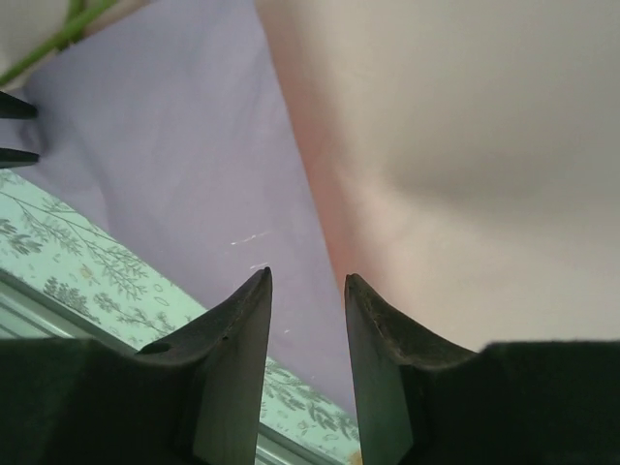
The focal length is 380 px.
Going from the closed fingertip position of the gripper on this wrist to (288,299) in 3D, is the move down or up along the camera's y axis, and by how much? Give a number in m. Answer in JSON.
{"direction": "down", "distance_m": 0.024}

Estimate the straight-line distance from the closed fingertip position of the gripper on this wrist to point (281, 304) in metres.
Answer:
0.096

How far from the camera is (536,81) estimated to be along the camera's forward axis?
0.503ft

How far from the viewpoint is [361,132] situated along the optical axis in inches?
7.13

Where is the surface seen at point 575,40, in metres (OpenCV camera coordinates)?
(0.101, -0.073, 0.144)

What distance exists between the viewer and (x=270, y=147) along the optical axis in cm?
19.7

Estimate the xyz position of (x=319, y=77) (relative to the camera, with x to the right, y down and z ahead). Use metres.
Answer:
(0.003, -0.071, 0.176)

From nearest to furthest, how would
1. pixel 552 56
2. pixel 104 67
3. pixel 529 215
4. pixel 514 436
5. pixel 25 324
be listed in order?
pixel 514 436 → pixel 552 56 → pixel 529 215 → pixel 104 67 → pixel 25 324

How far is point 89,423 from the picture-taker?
0.034 meters

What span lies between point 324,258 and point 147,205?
11.5cm

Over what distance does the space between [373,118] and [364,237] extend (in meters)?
0.062

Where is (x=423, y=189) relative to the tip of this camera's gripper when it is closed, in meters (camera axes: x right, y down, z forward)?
(0.056, -0.039, 0.035)

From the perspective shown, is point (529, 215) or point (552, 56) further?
point (529, 215)

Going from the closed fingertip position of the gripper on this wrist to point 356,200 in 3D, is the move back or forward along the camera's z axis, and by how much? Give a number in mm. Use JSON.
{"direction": "forward", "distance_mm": 47}

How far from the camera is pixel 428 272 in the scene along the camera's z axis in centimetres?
20.2

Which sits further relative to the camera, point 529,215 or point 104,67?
point 104,67

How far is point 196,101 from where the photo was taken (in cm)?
19.8

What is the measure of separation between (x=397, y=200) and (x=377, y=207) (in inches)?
0.44

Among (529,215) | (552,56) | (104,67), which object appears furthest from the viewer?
(104,67)

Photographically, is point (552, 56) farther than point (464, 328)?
No

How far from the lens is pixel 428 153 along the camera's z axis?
6.95 inches

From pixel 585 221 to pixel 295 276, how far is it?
0.148m

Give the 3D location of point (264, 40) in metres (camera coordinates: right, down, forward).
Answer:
(-0.022, -0.088, 0.176)

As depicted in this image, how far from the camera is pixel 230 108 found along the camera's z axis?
19.4 centimetres

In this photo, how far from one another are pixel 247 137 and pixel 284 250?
6.7cm

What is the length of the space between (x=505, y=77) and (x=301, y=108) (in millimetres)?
89

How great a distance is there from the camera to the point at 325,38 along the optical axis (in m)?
0.168
